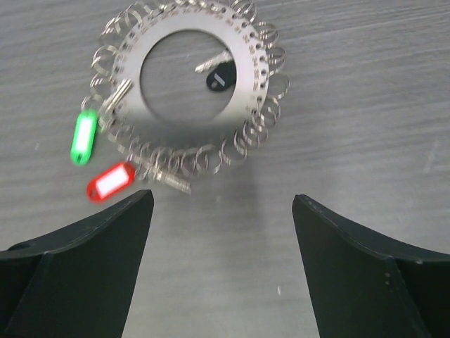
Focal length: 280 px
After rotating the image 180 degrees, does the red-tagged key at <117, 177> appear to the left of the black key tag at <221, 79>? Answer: No.
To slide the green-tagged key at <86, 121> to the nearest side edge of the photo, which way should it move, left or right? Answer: Left.
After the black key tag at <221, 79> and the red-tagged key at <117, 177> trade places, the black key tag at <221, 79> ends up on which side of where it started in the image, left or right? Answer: Left.
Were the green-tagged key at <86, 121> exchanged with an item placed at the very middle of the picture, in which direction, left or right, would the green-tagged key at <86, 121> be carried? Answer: Right.
